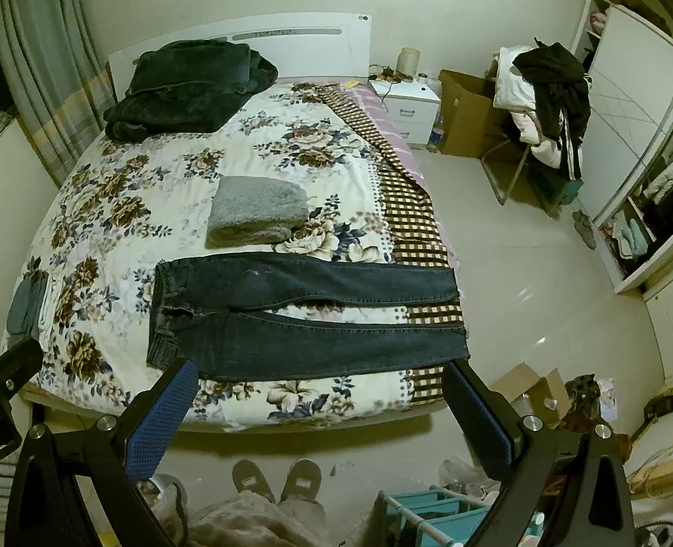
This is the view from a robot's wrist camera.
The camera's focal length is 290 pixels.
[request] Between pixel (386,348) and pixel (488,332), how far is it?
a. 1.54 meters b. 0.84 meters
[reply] b
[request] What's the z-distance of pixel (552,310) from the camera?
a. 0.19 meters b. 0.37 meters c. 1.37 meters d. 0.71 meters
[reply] c
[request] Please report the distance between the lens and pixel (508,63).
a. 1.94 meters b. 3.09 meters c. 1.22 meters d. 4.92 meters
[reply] c
